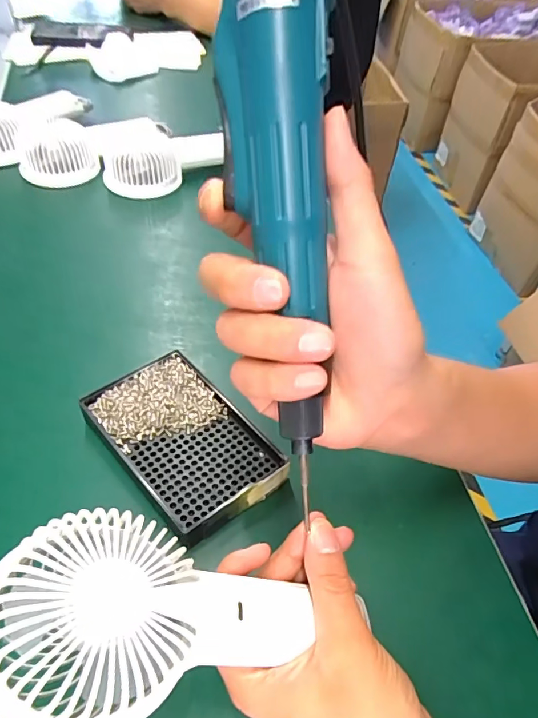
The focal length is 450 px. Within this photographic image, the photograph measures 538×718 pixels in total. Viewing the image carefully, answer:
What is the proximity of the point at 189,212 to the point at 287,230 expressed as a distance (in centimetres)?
37.9

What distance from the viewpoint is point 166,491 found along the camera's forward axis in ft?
0.956

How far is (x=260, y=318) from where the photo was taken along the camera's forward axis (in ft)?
0.643

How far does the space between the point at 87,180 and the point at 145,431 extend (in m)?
0.386

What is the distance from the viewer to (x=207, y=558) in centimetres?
27.7

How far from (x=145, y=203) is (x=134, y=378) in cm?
28.5

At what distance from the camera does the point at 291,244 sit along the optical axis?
0.200 m

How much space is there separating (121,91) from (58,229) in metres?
0.356

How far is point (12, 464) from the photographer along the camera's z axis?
312mm

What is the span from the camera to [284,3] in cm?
19.9

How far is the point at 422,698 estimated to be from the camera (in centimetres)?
20.6

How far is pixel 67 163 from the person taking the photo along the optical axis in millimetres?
578

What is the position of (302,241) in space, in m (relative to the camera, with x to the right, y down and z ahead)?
(0.013, -0.044, 0.201)

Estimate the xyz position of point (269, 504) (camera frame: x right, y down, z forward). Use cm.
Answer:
(0.0, 10.6, 30.5)

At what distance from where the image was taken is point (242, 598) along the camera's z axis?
18.6cm

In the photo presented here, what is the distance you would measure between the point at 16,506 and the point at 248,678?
201mm

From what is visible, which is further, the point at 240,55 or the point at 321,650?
the point at 240,55

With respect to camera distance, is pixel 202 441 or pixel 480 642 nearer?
pixel 480 642

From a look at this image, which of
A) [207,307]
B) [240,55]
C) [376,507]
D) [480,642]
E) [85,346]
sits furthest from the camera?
[207,307]

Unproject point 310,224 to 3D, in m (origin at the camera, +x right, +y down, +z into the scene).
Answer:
(0.017, -0.050, 0.202)

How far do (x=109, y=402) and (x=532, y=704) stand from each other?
0.335 meters

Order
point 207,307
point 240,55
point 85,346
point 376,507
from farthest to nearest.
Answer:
1. point 207,307
2. point 85,346
3. point 376,507
4. point 240,55

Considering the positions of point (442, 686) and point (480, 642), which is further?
point (480, 642)
